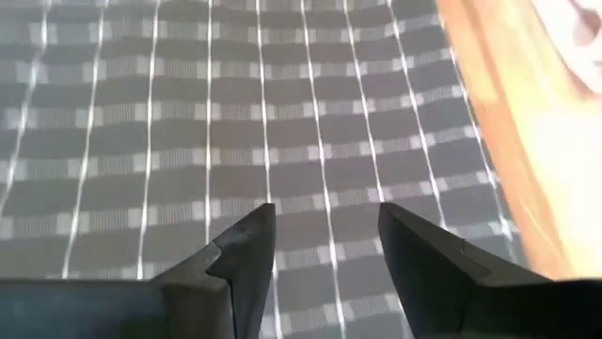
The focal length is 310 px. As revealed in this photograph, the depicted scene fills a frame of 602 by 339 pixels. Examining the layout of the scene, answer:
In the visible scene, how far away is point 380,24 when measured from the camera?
0.783ft

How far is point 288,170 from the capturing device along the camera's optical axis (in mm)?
186

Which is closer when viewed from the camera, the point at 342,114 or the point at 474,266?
the point at 474,266

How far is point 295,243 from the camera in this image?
0.172m

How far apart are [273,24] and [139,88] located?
0.104m

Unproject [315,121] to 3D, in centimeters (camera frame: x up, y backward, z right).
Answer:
(3.2, -20.1, 1.1)

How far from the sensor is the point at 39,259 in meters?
0.151

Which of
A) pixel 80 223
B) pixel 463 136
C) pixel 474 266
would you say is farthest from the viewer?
pixel 463 136

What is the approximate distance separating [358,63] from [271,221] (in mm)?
169

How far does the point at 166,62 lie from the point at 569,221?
28.7 cm

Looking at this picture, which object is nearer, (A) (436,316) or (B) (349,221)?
(A) (436,316)

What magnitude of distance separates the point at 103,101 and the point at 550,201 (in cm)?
29.7

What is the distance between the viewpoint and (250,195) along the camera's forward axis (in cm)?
17.8

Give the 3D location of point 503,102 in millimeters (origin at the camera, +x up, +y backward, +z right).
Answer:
(52, -229, 155)

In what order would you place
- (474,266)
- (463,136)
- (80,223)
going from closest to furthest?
(474,266), (80,223), (463,136)

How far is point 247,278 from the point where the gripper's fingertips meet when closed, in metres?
0.047

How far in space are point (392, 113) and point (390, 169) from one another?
42 mm

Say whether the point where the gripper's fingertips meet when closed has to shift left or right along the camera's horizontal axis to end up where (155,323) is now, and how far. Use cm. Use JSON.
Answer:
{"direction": "left", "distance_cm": 2.7}

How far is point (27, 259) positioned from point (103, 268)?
3.7 cm

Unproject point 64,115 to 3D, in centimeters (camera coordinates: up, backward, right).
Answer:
(3.2, -17.8, -13.8)

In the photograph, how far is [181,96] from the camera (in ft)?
0.632

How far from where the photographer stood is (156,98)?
0.624ft

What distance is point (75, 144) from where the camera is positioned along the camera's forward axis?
6.81 inches

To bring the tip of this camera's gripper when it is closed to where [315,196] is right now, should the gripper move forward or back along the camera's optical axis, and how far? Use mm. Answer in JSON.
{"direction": "forward", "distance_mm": 74}

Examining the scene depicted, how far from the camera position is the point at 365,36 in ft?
0.762

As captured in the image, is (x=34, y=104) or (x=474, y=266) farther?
(x=34, y=104)

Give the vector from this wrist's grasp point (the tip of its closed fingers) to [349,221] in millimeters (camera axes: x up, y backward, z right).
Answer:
(-12, -72, 19)
